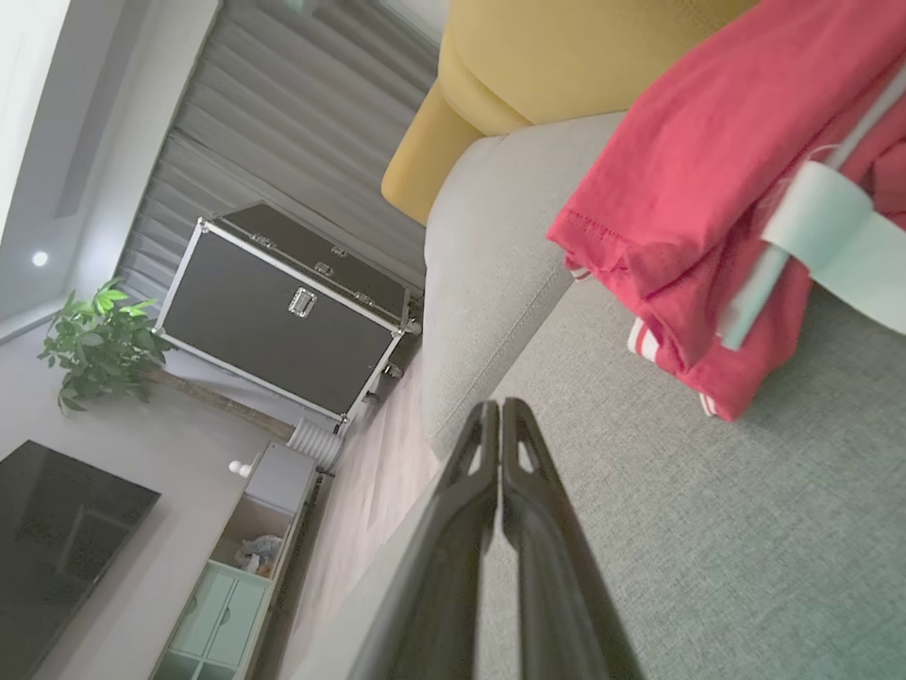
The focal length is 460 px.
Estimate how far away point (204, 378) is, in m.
3.475
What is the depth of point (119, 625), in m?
2.031
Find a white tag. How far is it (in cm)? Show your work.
Position in the image: (870, 263)
Endpoints: (835, 294), (890, 221)
Size in the image = √((890 - 835)² + (294 - 221)²) = 91 px
Actual size ≈ 2.6 cm
Distance from the camera = focal length · actual size / size in the image = 460 · 2.6 / 91 = 13.1 cm
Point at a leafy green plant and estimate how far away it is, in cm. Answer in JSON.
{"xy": [103, 346], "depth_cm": 279.8}
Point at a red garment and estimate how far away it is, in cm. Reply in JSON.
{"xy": [765, 95], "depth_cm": 15.5}
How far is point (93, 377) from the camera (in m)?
2.834
